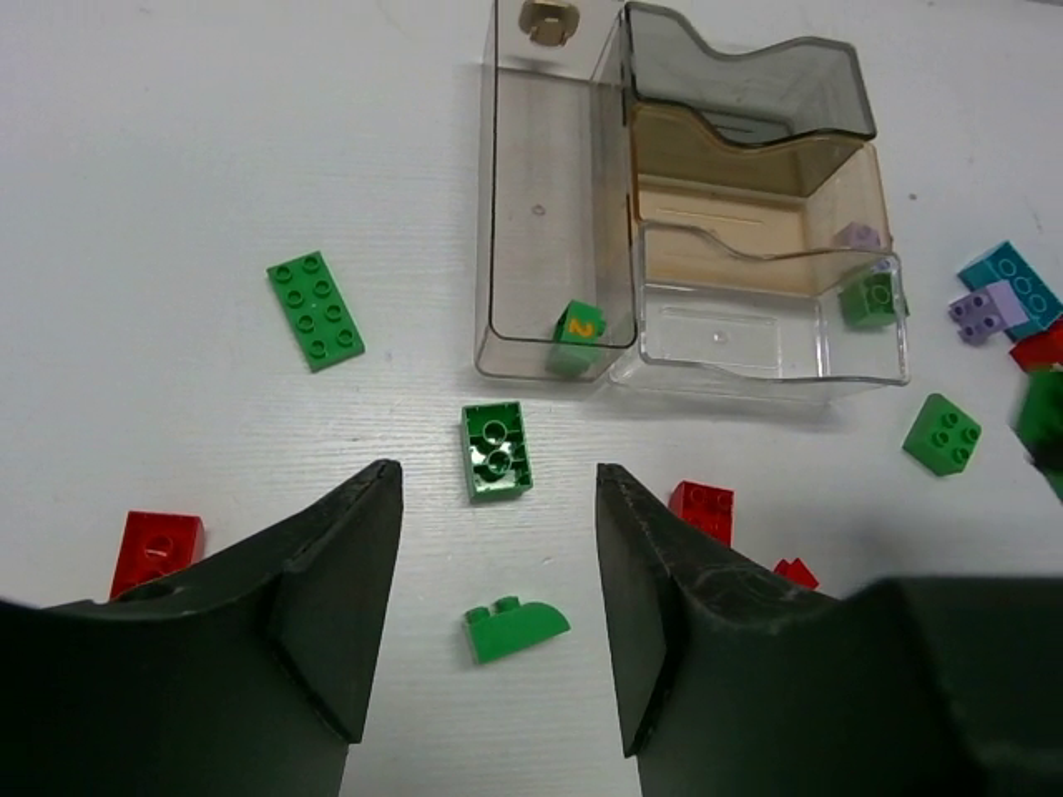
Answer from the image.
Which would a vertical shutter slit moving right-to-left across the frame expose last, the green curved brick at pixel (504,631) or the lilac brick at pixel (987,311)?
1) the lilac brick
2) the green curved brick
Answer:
2
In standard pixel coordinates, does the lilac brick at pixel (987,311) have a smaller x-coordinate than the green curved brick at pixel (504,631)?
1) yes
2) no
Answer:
2
